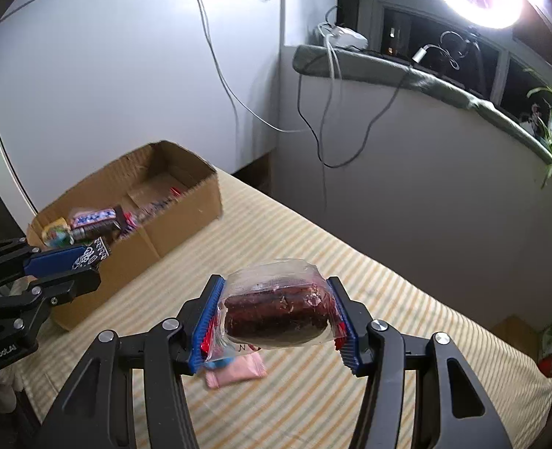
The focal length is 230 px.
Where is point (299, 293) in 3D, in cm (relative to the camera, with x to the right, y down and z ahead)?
(1.0, 2.8, 8.7)

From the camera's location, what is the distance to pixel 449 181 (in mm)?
387

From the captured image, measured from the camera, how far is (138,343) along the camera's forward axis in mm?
66

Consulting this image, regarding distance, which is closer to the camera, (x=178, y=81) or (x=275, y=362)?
(x=275, y=362)

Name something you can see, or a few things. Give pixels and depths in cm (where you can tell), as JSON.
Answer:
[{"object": "clear-wrapped dark brown cake", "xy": [274, 315]}, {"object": "striped cloth", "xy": [381, 303], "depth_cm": 20.1}, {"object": "pink packet", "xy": [238, 372], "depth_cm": 15.4}, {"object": "box", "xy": [182, 219], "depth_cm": 22.5}]

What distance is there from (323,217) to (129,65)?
0.641 m

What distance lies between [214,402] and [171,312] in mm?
95

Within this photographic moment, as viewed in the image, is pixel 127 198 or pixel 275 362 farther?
pixel 127 198

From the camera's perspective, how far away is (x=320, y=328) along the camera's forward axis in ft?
0.276

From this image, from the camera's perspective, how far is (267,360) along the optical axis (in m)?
0.166

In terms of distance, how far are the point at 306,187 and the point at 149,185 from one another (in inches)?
18.44

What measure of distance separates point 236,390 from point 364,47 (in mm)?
750

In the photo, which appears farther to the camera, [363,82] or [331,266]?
[363,82]

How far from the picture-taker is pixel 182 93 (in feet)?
1.136

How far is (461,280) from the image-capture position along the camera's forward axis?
46.5 centimetres

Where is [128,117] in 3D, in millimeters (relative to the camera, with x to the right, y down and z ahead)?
(-245, -177, 287)

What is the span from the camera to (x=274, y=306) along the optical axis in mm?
86

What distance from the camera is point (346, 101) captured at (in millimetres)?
445
